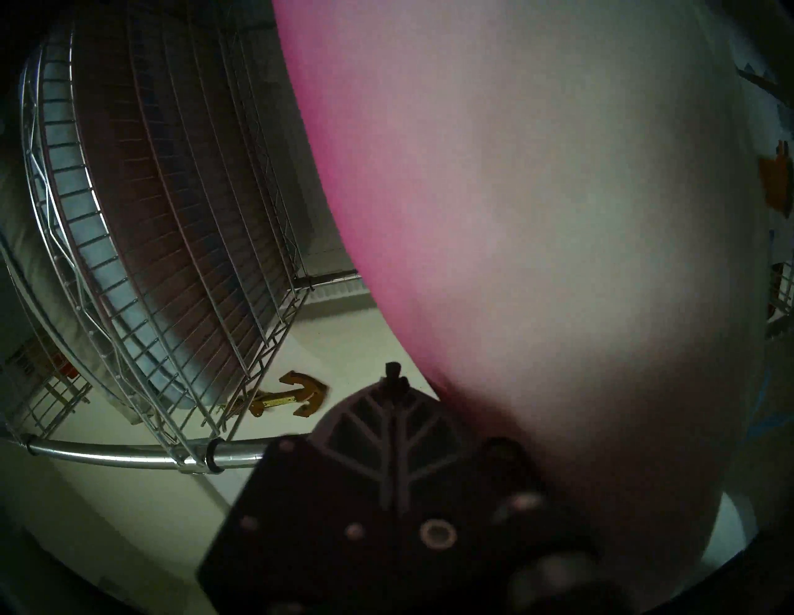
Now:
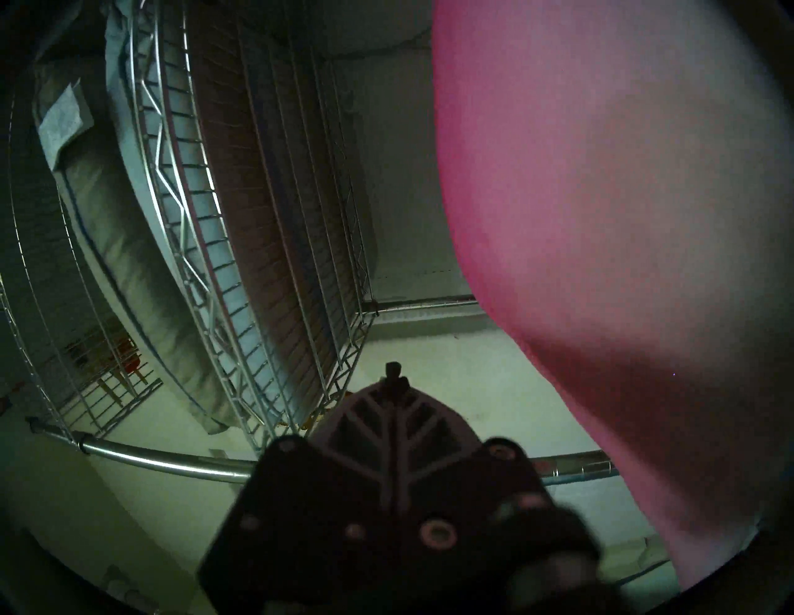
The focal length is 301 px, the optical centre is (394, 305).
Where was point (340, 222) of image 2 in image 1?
[261, 204]
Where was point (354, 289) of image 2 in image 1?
[282, 268]
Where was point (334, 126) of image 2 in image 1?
[248, 104]
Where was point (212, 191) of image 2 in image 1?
[91, 189]
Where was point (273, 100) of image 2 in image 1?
[167, 87]
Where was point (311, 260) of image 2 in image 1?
[222, 246]
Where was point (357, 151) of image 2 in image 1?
[281, 128]
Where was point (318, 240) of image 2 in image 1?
[230, 224]
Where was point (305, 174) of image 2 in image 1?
[209, 157]
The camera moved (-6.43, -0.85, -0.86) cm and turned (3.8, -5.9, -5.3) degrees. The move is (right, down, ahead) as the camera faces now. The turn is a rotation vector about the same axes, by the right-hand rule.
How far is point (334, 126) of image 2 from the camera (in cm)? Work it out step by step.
In image 1: (248, 104)
Lens distortion: too large to triangulate
Depth ≈ 55.0 cm
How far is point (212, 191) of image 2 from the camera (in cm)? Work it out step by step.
In image 1: (91, 189)
Lens distortion: too large to triangulate
Depth ≈ 22.5 cm
